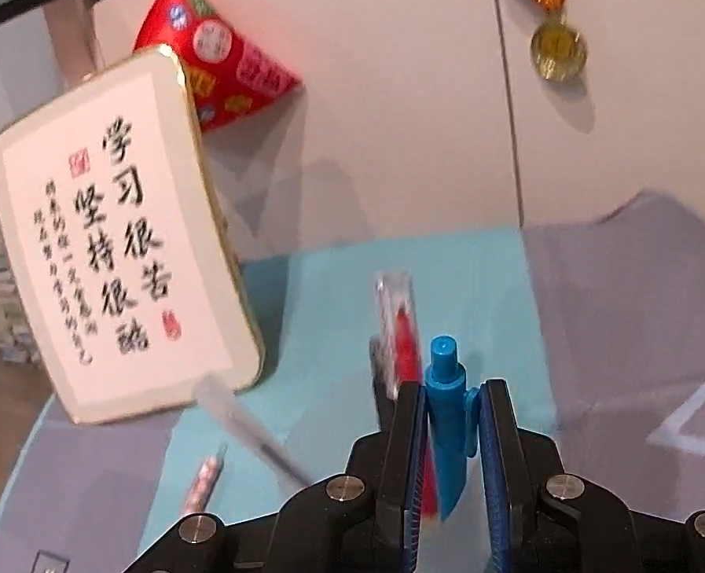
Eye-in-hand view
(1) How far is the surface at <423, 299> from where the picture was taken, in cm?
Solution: 35.4 cm
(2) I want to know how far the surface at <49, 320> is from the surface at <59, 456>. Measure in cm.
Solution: 10.9 cm
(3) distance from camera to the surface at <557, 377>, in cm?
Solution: 26.5 cm
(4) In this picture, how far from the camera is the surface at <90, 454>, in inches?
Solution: 12.7 in
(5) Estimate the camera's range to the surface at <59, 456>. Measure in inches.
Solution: 12.9 in
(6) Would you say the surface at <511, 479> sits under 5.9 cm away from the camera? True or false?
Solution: False
